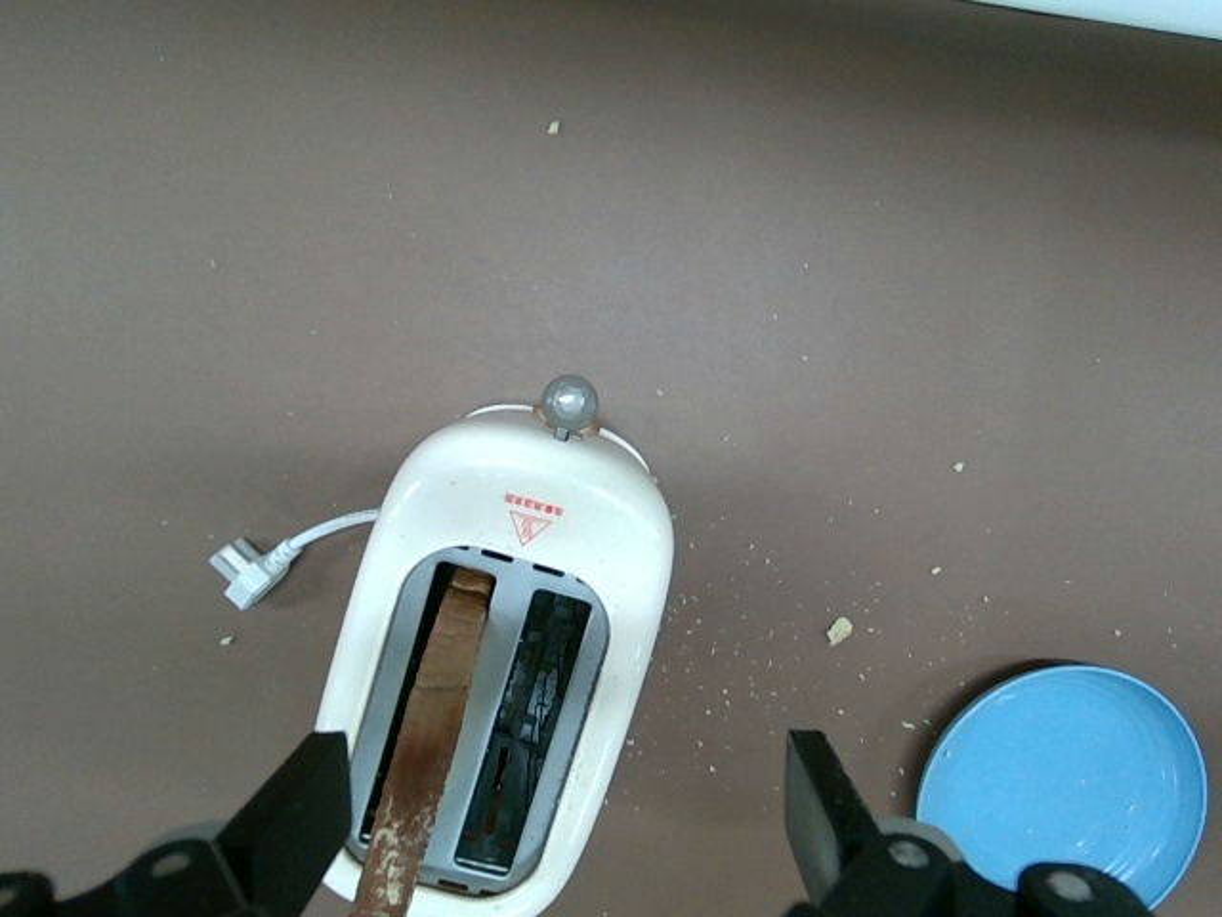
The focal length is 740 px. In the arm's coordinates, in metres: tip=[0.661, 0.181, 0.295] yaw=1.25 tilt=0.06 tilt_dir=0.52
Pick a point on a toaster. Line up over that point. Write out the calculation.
Toaster: at (573, 518)
Spot straight below the gripper: (576, 575)
Gap right in the image ≈ -0.001 m
Gap up in the image ≈ 0.024 m
Image right, in the arm's axes = (cos(yaw), sin(yaw)) = (cos(1.25), sin(1.25)) = (0.315, 0.949)
Image up, in the arm's axes = (-sin(yaw), cos(yaw)) = (-0.949, 0.315)
Move = gap right × image right + gap up × image up = -0.001 × (0.315, 0.949) + 0.024 × (-0.949, 0.315) = (-0.023, 0.007) m
New position = tip + move = (0.661, 0.181) + (-0.023, 0.007) = (0.638, 0.188) m
Distance to move = √((-0.023)² + 0.007²) = 0.024 m
Already lined up (within 0.02 m)? 0.024 ≥ 0.02, so no
